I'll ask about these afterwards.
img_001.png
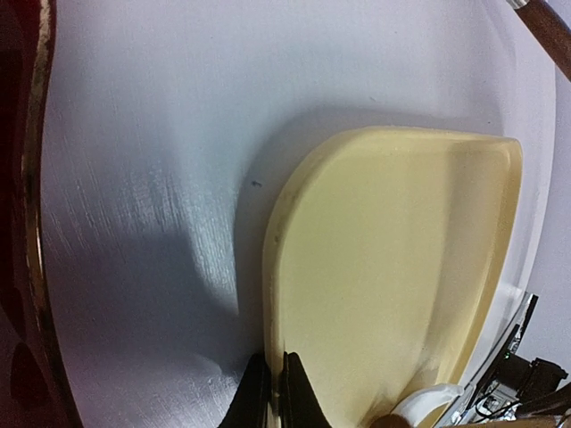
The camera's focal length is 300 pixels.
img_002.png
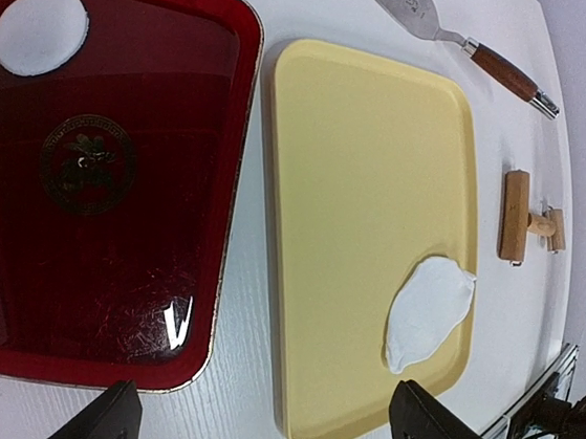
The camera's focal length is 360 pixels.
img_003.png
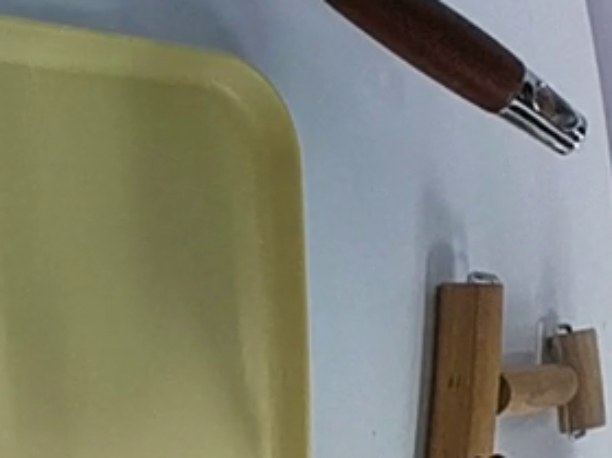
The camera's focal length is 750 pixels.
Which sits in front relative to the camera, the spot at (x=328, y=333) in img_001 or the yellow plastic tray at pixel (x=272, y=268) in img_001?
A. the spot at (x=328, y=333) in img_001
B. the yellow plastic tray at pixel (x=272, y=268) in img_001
B.
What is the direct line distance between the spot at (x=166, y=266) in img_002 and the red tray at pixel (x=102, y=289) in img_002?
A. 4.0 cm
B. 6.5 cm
A.
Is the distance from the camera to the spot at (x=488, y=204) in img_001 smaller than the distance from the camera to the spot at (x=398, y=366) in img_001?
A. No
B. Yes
A.
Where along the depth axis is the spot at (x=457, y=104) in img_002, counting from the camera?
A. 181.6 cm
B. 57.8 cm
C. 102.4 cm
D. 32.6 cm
D.
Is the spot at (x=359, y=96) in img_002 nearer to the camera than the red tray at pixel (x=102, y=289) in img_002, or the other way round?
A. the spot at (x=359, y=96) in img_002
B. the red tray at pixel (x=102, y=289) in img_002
B.
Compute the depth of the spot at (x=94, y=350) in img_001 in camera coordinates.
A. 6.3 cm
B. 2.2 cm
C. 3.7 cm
A.
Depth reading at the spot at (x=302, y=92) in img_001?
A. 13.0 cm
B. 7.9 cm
B.
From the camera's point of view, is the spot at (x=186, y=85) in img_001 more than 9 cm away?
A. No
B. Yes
A.
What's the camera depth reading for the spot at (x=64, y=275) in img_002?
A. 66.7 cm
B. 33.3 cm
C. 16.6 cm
C.
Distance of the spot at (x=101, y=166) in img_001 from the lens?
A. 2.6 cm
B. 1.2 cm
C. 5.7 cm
C.
